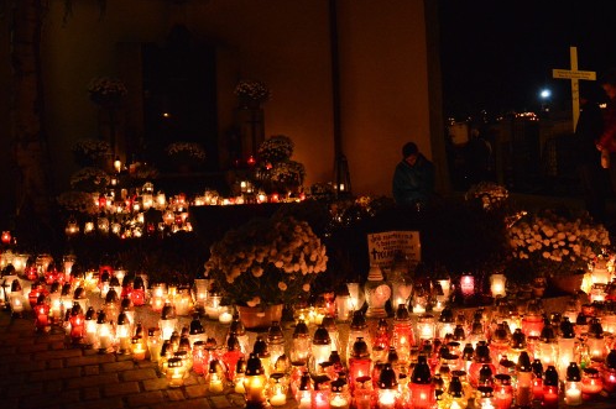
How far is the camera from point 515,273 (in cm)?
549

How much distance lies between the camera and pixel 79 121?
1289cm

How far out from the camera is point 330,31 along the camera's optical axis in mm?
13790

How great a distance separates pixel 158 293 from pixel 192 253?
1.60 meters

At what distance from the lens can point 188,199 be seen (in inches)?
445

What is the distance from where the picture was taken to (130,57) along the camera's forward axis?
12.8m

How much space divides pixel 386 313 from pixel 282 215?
107 cm

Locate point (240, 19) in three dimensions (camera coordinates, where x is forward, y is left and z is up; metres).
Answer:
(13.56, 1.30, 3.59)

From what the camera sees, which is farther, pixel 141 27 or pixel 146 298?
pixel 141 27

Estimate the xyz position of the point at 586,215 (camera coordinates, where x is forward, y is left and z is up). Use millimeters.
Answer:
(5597, -2266, -91)

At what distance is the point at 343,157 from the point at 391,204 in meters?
6.95

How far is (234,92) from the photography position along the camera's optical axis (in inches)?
505

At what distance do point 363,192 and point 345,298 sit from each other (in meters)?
8.91

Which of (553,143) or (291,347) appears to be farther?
(553,143)

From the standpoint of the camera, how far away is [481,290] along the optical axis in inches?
209

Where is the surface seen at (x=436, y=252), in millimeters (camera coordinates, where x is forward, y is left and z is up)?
(5678, -1046, -394)

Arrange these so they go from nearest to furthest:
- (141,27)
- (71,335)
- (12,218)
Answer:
(71,335) → (12,218) → (141,27)

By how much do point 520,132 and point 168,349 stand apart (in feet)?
54.0

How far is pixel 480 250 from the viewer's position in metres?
5.65

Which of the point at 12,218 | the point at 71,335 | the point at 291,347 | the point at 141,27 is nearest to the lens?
the point at 291,347

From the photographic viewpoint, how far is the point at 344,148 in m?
13.9

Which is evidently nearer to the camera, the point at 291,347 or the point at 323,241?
the point at 291,347

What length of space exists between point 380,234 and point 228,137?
7.91 metres
